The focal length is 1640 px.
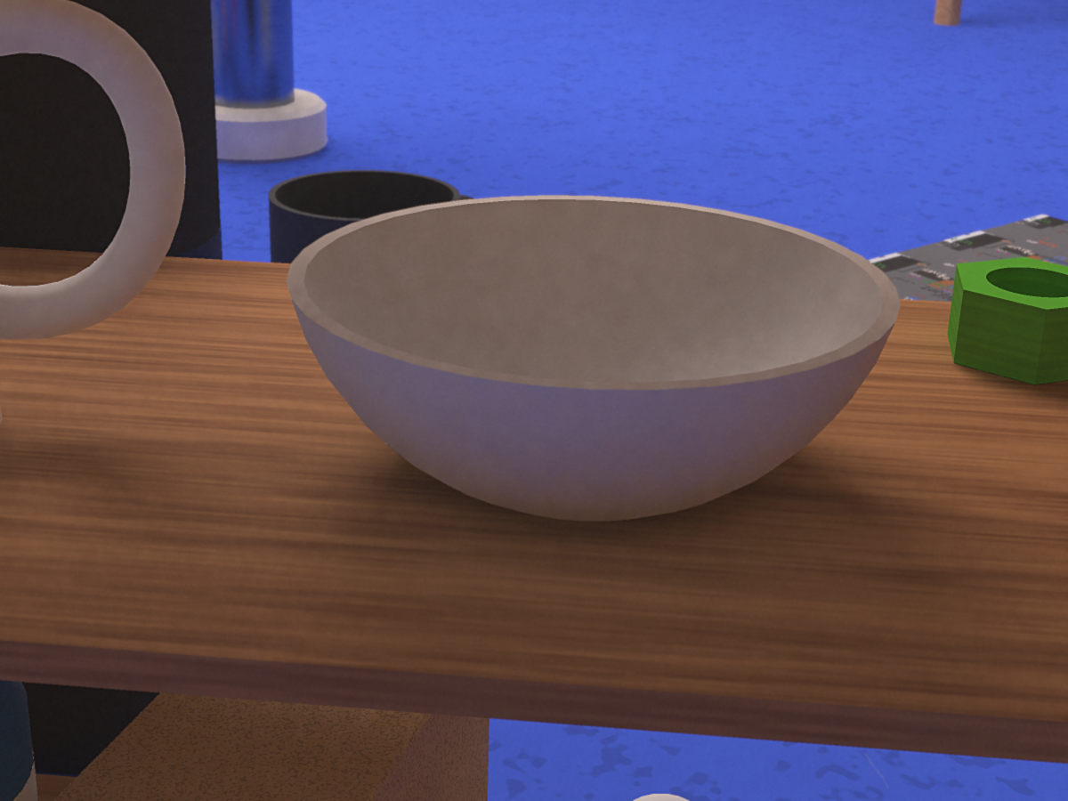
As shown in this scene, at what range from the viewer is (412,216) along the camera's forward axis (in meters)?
0.321

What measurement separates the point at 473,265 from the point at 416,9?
4.991 ft

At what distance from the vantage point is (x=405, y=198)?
2.625ft

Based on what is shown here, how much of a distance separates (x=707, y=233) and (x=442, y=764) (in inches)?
5.61

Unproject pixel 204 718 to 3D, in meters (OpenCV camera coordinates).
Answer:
(-0.073, 0.071, 0.364)

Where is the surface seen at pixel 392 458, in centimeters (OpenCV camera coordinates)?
(-2.6, 1.1, 30.1)

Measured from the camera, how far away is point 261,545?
0.268 m

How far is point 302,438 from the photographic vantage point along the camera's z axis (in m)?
0.308

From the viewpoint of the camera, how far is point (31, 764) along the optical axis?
337 millimetres

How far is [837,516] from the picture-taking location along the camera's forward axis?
28.4cm

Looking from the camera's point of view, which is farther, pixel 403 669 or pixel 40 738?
pixel 40 738

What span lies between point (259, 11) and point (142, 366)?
0.841m

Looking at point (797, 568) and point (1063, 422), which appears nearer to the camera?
point (797, 568)

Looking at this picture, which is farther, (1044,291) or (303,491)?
(1044,291)

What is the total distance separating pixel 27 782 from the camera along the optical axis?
333mm

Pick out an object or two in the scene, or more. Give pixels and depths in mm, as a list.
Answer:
- nut (1011, 319): 344 mm

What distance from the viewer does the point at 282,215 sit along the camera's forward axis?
735 mm
